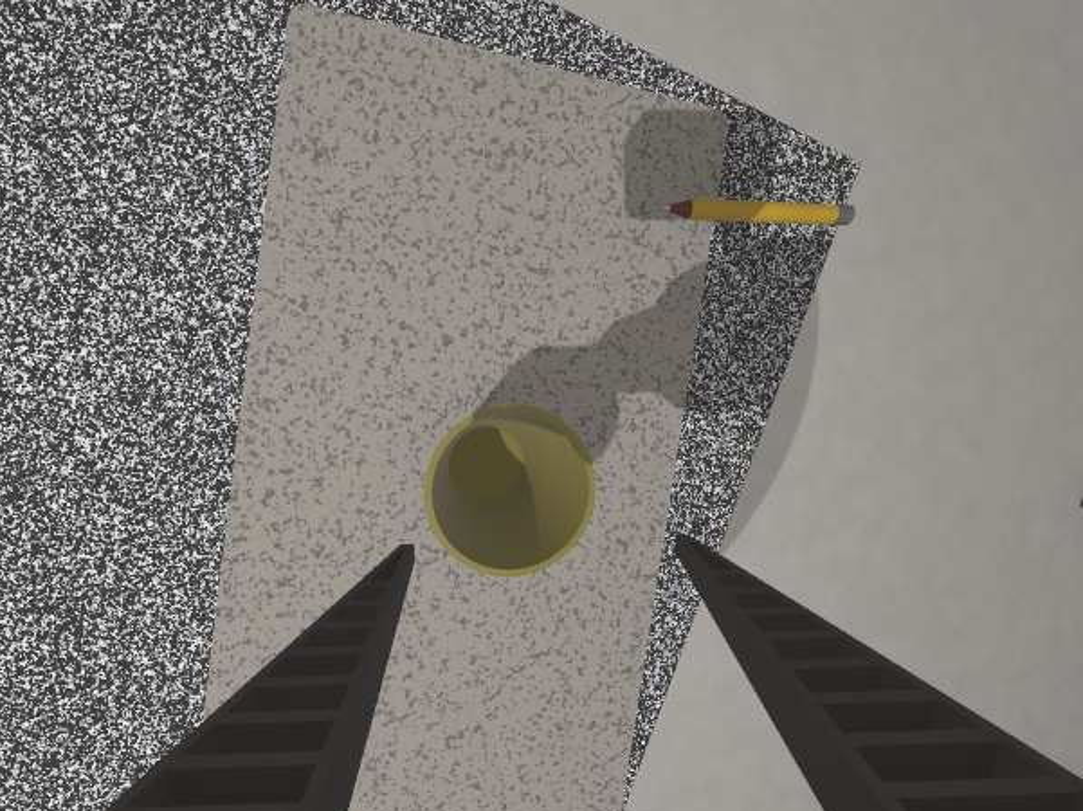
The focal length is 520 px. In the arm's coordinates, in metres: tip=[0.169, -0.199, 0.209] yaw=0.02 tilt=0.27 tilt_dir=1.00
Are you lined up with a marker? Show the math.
Marker: at (763, 211)
Spot straight below the gripper: (482, 470)
Gap right in the image ≈ 0.172 m
Gap up in the image ≈ 0.147 m
Image right, in the arm's axes = (cos(yaw), sin(yaw)) = (cos(0.02), sin(0.02)) = (1.000, 0.020)
Image up, in the arm's axes = (-sin(yaw), cos(yaw)) = (-0.020, 1.000)
Move = gap right · image right + gap up · image up = 0.172 · (1.000, 0.020) + 0.147 · (-0.020, 1.000) = (0.169, 0.150) m
Target = tip + move = (0.169, -0.199) + (0.169, 0.150) = (0.338, -0.049) m
Distance to move = √(0.169² + 0.150²) = 0.226 m
Lined up (within 0.02 m)? 0.226 ≥ 0.02, so no
